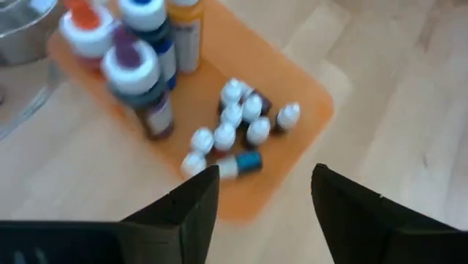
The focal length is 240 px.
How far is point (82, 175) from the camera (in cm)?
19.4
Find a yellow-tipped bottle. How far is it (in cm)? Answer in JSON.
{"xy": [186, 10], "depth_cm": 17.3}
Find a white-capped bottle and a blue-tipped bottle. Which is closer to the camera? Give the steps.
White-capped bottle: pixel (202, 141), depth ≈ 18.9 cm
Blue-tipped bottle: pixel (143, 12), depth ≈ 14.8 cm
Compare the depths: 14.8 < 18.9
Closer to the camera: blue-tipped bottle
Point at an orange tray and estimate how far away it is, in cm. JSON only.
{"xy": [239, 56], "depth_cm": 27.5}
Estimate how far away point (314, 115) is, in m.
0.268
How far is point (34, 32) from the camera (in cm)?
20.6
